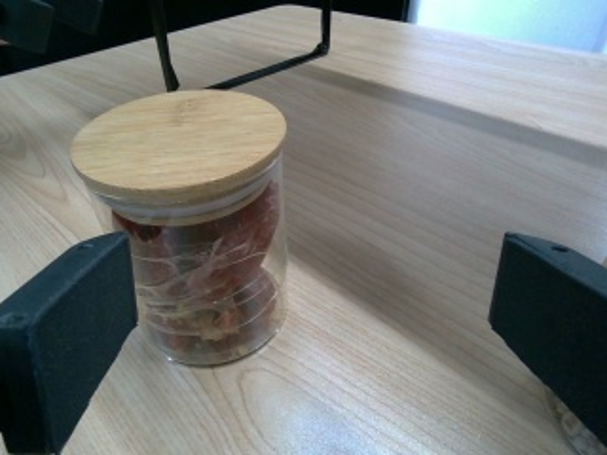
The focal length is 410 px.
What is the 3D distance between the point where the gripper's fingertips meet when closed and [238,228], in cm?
2.5

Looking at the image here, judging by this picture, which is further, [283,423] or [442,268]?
[442,268]

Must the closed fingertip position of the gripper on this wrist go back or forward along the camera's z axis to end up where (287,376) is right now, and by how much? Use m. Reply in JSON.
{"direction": "forward", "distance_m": 0.043}

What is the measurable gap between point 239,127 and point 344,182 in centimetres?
13.7

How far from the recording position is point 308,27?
1.831 feet

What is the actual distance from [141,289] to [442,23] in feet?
6.251

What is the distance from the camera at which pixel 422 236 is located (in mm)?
219

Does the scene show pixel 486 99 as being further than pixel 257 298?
Yes

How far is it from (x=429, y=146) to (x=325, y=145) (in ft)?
0.237

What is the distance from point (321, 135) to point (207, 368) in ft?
0.663

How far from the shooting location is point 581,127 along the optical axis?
0.314 meters

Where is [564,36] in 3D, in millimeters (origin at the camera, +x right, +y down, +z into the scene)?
(939, -689, 1547)

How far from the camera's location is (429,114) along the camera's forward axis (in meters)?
0.333

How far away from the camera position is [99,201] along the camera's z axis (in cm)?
11.5

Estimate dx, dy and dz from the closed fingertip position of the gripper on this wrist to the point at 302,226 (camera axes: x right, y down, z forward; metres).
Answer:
(-0.002, -0.009, 0.113)

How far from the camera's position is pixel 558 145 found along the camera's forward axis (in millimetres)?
294

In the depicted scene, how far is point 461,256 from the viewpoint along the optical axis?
20.7 cm

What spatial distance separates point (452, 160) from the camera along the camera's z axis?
0.279 m

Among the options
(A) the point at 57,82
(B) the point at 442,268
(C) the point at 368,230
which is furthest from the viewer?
(A) the point at 57,82

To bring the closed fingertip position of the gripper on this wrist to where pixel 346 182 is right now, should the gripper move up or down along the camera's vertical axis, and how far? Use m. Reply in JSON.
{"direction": "up", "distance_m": 0.036}

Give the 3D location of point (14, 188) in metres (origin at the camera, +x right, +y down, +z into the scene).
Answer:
(-0.190, -0.026, 0.257)

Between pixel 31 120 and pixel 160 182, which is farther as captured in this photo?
pixel 31 120

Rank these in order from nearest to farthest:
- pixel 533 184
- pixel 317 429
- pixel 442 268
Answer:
pixel 317 429 → pixel 442 268 → pixel 533 184

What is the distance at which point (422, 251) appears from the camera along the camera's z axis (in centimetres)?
21.0

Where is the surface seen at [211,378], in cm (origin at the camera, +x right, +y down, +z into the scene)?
(-3.5, 5.7, 15.4)

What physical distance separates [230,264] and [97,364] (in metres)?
0.059

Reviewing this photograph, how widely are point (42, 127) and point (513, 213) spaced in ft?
1.162
